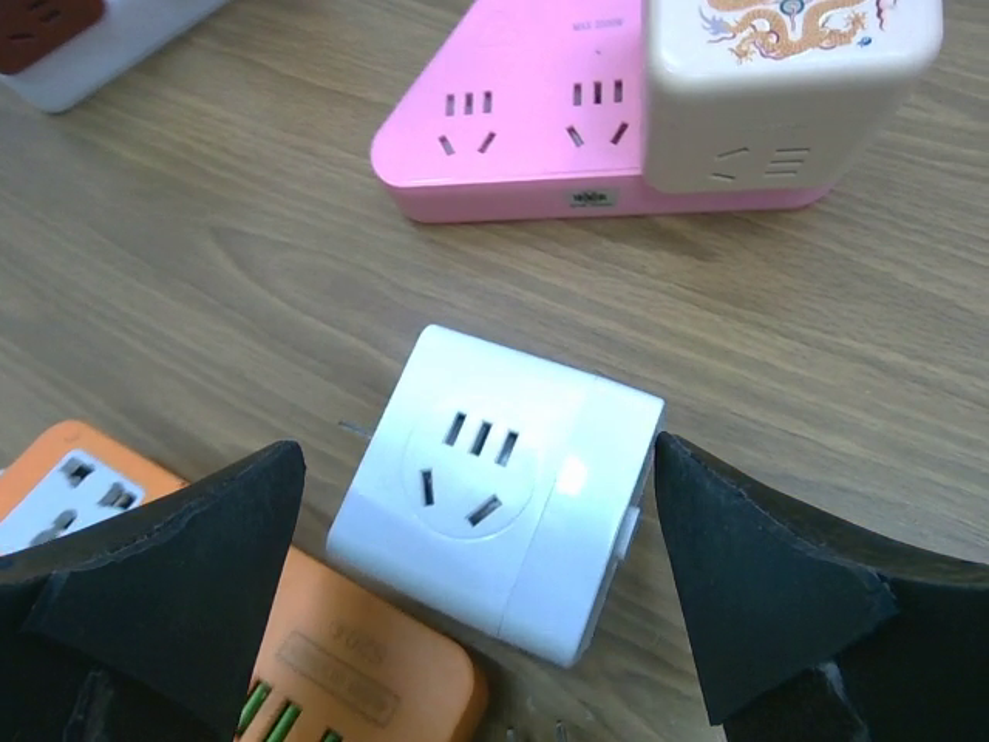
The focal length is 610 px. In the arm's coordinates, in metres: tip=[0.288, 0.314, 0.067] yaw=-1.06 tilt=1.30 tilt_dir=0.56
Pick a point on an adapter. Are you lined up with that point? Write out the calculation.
Adapter: at (502, 470)
Going straight down, the gripper lands at: (476, 454)
Error right in the picture ≈ 0.008 m
Error up in the picture ≈ -0.006 m
Picture right, in the arm's axes = (cos(yaw), sin(yaw)) = (cos(-1.06), sin(-1.06)) = (0.489, -0.872)
Picture up, in the arm's axes = (-sin(yaw), cos(yaw)) = (0.872, 0.489)
Move = error right · picture right + error up · picture up = 0.008 · (0.489, -0.872) + (-0.006) · (0.872, 0.489) = (-0.001, -0.010) m
New position = tip + move = (0.288, 0.314) + (-0.001, -0.010) = (0.287, 0.304) m
Distance to move = √((-0.001)² + (-0.010)²) = 0.010 m
Lined up (within 0.02 m)? 0.010 < 0.02, so yes
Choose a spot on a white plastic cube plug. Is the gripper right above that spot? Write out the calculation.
White plastic cube plug: at (770, 93)
Going straight down, the gripper lands at: (476, 454)
Error right in the picture ≈ 0.072 m
Error up in the picture ≈ 0.061 m
Picture right, in the arm's axes = (cos(yaw), sin(yaw)) = (cos(-1.06), sin(-1.06)) = (0.489, -0.872)
Picture up, in the arm's axes = (-sin(yaw), cos(yaw)) = (0.872, 0.489)
Move = error right · picture right + error up · picture up = 0.072 · (0.489, -0.872) + 0.061 · (0.872, 0.489) = (0.088, -0.033) m
New position = tip + move = (0.288, 0.314) + (0.088, -0.033) = (0.376, 0.281) m
Distance to move = √(0.088² + (-0.033)²) = 0.094 m
Lined up (within 0.02 m)? 0.094 ≥ 0.02, so no
